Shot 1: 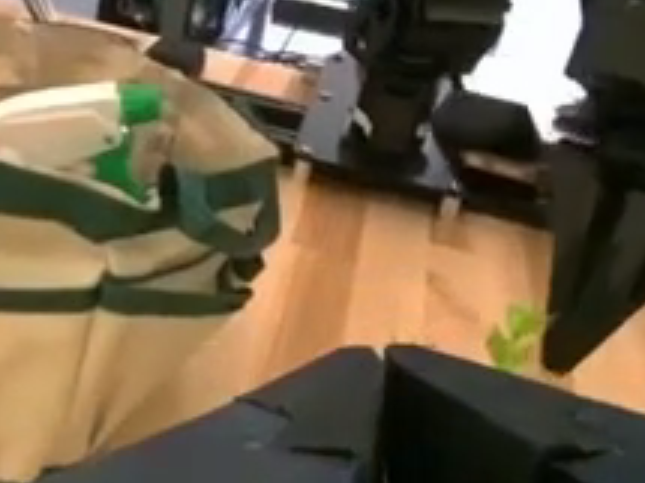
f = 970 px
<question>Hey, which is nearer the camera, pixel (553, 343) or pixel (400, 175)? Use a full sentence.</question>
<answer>In the comparison between pixel (553, 343) and pixel (400, 175), the closer to the camera is pixel (553, 343).</answer>
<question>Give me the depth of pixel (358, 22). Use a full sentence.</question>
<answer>The camera sees pixel (358, 22) at a depth of 69 cm.</answer>
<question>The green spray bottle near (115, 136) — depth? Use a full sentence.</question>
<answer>From the look of it, the green spray bottle near (115, 136) is 36 cm from the camera.</answer>
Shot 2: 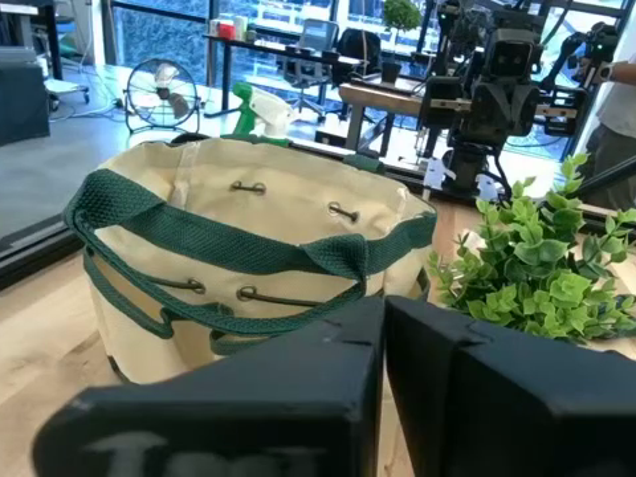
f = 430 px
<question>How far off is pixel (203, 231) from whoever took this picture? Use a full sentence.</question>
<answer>Pixel (203, 231) lies at roughly 19 cm from the camera.</answer>
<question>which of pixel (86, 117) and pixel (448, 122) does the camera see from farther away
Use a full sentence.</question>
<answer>Of the two, pixel (86, 117) and pixel (448, 122), the farther is pixel (86, 117).</answer>
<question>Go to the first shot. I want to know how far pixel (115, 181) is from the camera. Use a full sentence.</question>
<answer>The z-distance from the camera to pixel (115, 181) is 36 cm.</answer>
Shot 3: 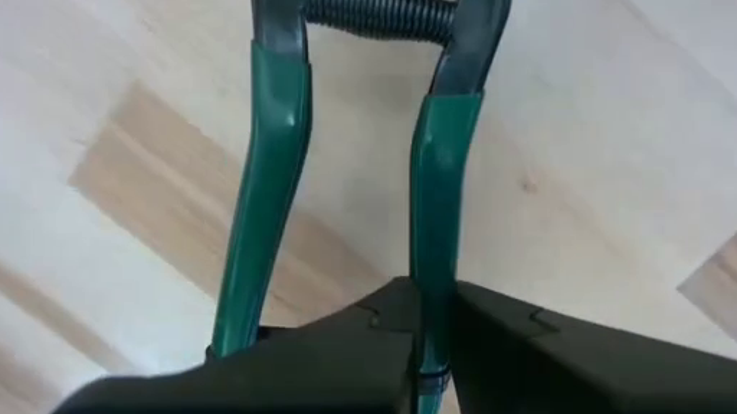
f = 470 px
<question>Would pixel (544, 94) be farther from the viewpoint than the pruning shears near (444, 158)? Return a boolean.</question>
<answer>true</answer>
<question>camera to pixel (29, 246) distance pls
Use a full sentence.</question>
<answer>The distance from the camera to pixel (29, 246) is 14 cm.</answer>
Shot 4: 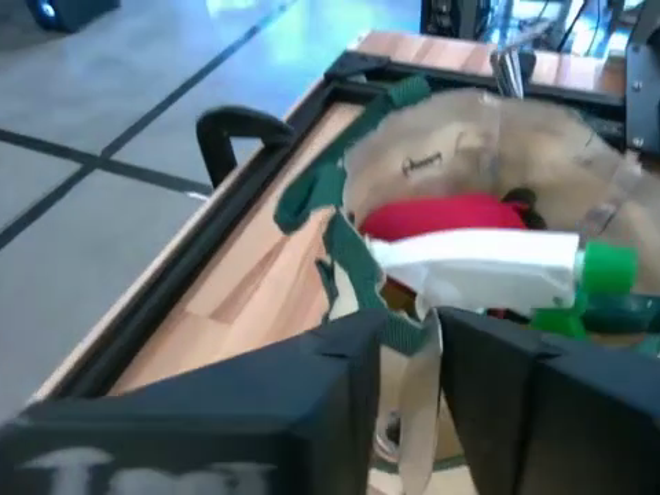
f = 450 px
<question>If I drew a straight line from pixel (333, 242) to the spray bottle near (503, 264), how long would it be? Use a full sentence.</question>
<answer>Measured in 3D, the distance from pixel (333, 242) to the spray bottle near (503, 264) is 6 cm.</answer>
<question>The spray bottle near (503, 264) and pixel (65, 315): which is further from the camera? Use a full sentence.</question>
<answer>Between the spray bottle near (503, 264) and pixel (65, 315), the greater distance from the camera belongs to pixel (65, 315).</answer>
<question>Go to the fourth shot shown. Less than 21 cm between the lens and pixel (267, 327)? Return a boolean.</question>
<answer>false</answer>
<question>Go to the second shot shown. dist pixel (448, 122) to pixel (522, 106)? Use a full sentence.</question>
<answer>The Euclidean distance from pixel (448, 122) to pixel (522, 106) measures 11 cm.</answer>
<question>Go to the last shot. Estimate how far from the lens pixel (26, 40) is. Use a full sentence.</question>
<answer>Along the camera's viewing axis, pixel (26, 40) is 289 cm out.</answer>
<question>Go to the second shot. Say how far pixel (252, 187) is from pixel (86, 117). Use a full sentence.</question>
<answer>Pixel (86, 117) lies at a distance from pixel (252, 187) of about 443 cm.</answer>
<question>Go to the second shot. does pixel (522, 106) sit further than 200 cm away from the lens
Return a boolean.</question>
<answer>false</answer>
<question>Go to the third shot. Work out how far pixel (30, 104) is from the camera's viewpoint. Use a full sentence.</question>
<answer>In camera coordinates, pixel (30, 104) has a depth of 13 cm.</answer>
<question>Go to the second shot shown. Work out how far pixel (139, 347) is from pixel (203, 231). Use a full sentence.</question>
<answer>The Euclidean distance from pixel (139, 347) to pixel (203, 231) measures 8 cm.</answer>
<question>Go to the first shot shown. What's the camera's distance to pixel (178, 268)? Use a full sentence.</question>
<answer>Along the camera's viewing axis, pixel (178, 268) is 38 cm out.</answer>
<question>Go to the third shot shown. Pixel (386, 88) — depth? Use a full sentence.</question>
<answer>The depth at pixel (386, 88) is 12 cm.</answer>
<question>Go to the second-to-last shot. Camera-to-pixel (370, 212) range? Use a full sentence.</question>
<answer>The range from the camera to pixel (370, 212) is 13 cm.</answer>
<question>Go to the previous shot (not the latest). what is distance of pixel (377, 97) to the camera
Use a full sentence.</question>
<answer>The depth at pixel (377, 97) is 12 cm.</answer>
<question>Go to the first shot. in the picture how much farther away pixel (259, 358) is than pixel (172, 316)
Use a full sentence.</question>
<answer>With pixel (172, 316) set to zero depth, pixel (259, 358) sits at 13 cm.</answer>
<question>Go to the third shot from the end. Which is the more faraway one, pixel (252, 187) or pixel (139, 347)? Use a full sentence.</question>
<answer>Of pixel (252, 187) and pixel (139, 347), the one farther from the camera is pixel (252, 187).</answer>
